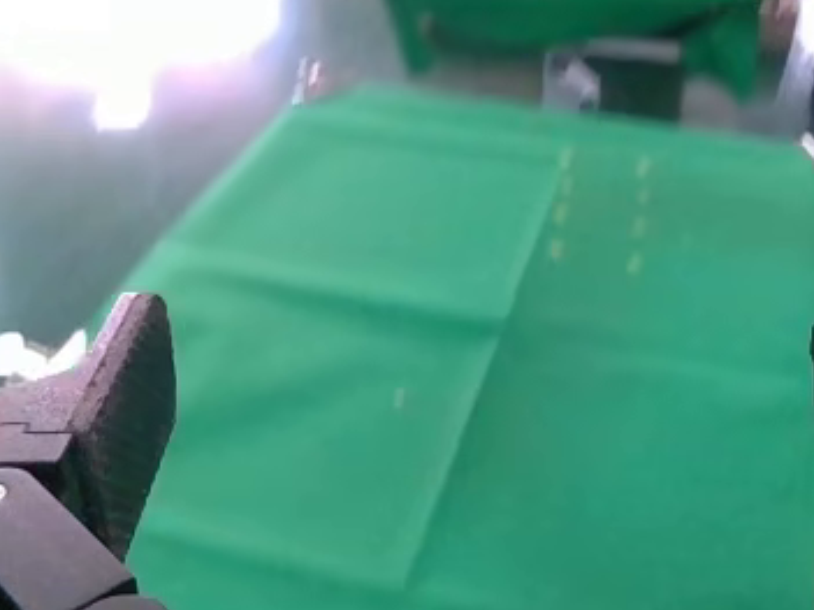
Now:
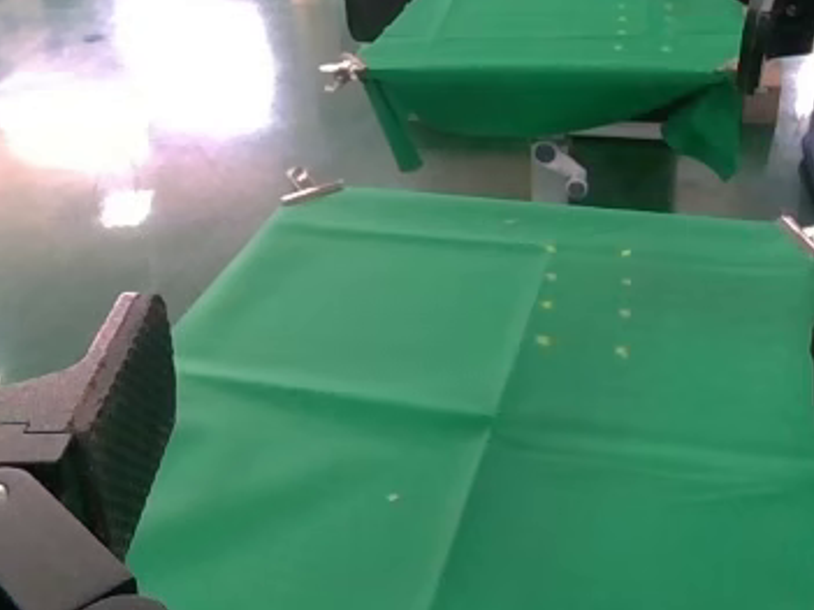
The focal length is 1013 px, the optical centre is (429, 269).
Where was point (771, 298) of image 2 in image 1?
[785, 220]
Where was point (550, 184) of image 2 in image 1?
[561, 98]
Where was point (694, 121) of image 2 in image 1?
[713, 39]
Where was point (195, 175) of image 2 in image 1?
[198, 71]
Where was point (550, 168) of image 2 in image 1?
[561, 82]
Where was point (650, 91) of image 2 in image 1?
[671, 6]
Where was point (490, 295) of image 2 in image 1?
[502, 203]
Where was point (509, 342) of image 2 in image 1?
[520, 250]
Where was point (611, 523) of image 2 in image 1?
[617, 432]
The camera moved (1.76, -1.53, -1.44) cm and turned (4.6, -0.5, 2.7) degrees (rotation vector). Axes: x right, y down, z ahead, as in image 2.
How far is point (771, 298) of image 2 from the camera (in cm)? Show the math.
Match in image 1: (785, 220)
Lens distortion: small
Without the rotation = (785, 220) rotated by (-4.6, 0.5, -2.7) degrees = (794, 284)
Disparity in x = 794 - 771 = 23 px
Pixels from centre = 794 - 429 = 365 px
Depth = (focal length * move right - pixels from centre * move ahead) / disparity = (1013 * 1.76 - 365 * (-1.44)) / 23 = (1782.88 - (-525.6)) / 23 = 2308.48 / 23 = 100.4 cm
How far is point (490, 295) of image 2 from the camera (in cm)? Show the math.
Match in image 1: (502, 203)
Lens distortion: small
Without the rotation = (502, 203) rotated by (-4.6, 0.5, -2.7) degrees = (509, 281)
Disparity in x = 509 - 490 = 19 px
Pixels from centre = 509 - 429 = 80 px
Depth = (focal length * move right - pixels from centre * move ahead) / disparity = (1013 * 1.76 - 80 * (-1.44)) / 19 = (1782.88 - (-115.2)) / 19 = 1898.08 / 19 = 99.9 cm
